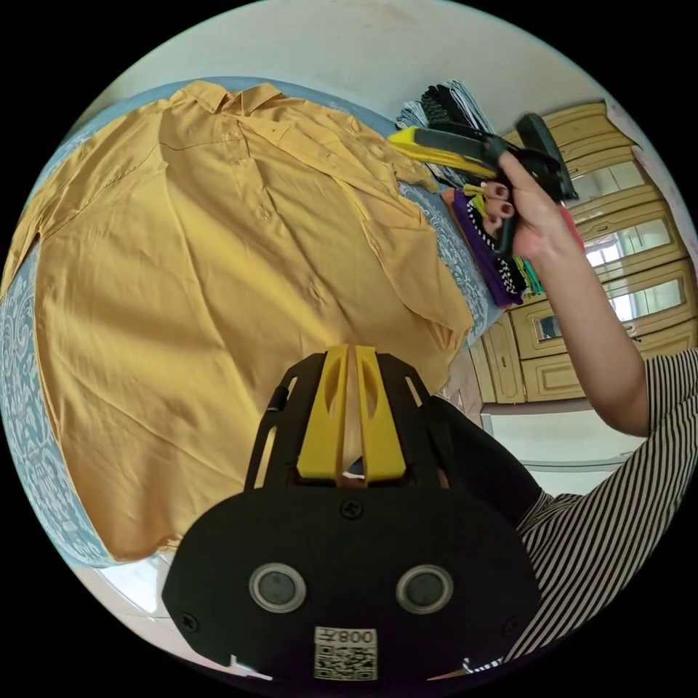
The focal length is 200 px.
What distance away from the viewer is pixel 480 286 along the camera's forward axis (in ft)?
1.712

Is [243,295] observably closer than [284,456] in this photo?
No

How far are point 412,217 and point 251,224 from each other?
0.315m

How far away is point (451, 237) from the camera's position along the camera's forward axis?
19.27 inches

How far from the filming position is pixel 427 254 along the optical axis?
36.0cm

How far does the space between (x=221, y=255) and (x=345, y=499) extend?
0.761 ft

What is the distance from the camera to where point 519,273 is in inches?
18.39

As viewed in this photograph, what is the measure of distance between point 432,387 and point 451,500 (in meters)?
0.264

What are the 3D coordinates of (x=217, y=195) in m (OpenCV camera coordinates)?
(-0.164, -0.196, 0.171)

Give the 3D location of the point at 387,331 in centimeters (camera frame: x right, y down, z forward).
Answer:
(4.9, -3.1, 26.6)

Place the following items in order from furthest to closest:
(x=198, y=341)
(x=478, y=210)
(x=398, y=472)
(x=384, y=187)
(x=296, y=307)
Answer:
1. (x=478, y=210)
2. (x=384, y=187)
3. (x=296, y=307)
4. (x=198, y=341)
5. (x=398, y=472)

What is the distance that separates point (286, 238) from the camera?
0.212 m

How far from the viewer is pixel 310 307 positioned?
0.216 meters

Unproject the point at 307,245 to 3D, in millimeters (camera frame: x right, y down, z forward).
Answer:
(-53, -134, 226)

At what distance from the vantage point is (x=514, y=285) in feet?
1.601

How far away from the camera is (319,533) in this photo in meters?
0.041

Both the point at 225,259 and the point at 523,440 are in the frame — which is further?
the point at 523,440

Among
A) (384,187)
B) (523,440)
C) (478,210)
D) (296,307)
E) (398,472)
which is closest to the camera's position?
(398,472)

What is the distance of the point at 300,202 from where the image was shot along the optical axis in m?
0.231

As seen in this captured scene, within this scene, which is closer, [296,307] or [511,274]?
[296,307]

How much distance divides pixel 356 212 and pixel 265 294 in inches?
8.28

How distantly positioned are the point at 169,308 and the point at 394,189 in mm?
454

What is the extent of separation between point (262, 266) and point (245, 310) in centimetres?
5.3
